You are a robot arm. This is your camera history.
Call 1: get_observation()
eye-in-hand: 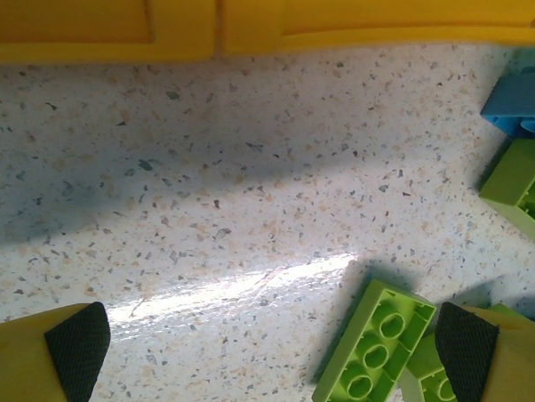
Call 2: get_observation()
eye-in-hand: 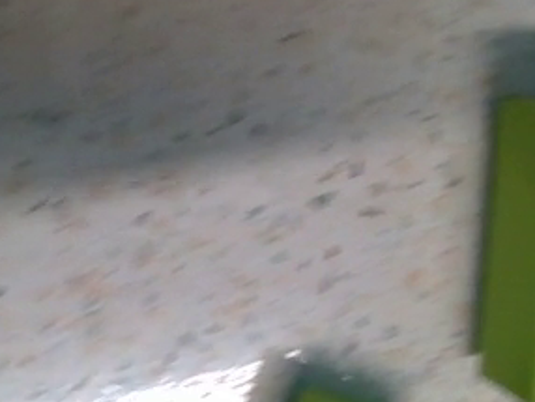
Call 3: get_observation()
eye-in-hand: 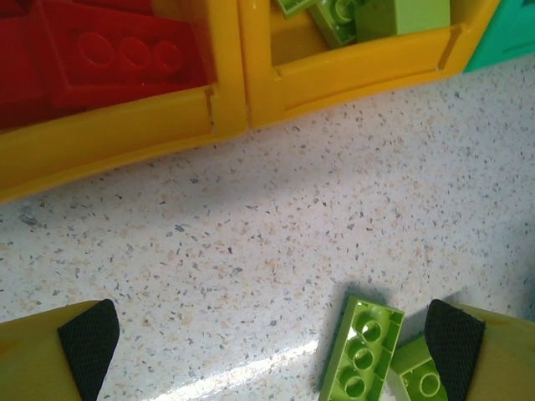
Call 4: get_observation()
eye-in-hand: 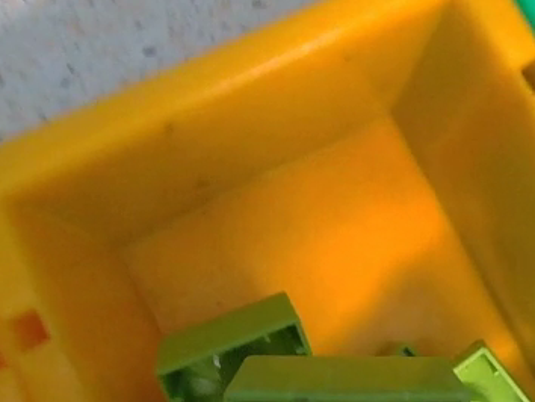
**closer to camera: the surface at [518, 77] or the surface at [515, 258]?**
the surface at [518, 77]

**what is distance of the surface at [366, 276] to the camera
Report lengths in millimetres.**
186mm

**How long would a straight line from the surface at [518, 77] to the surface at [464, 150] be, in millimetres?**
38mm

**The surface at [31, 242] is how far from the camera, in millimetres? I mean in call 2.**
134mm

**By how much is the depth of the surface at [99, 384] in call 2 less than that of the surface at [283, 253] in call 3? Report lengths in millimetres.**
39mm

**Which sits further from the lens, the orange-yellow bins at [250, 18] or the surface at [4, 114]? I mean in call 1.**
the surface at [4, 114]

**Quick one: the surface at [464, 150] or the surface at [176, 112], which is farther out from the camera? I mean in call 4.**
the surface at [464, 150]

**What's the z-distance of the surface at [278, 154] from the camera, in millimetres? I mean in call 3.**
183mm

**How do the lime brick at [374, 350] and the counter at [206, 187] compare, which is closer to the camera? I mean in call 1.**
the counter

